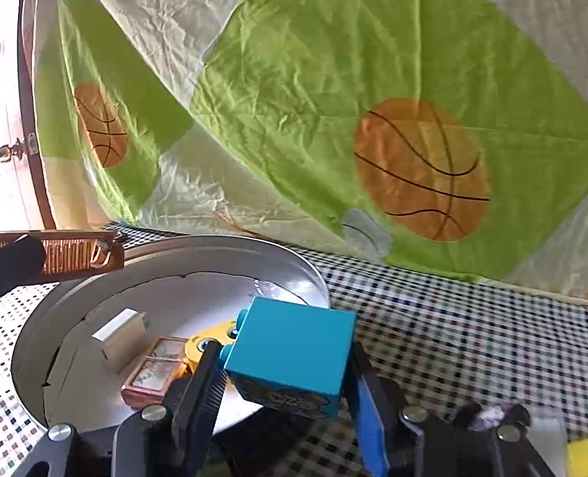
Operator: Is the spot at pixel <45, 353> nearer to the camera than the spot at pixel <209, 19>, or the other way round?
Robot: I'd say the spot at pixel <45, 353>.
Operator: What distance is the spot at pixel <65, 31> from the camera at, in centimetres?
Robot: Its depth is about 42.1 centimetres.
Operator: Looking at this photo, what's the depth of the spot at pixel <306, 109>, in centimetres?
Robot: I'd estimate 34.9 centimetres.
Operator: Is the gap between the camera and the spot at pixel <471, 321> smaller than 10 centimetres?
Robot: Nope
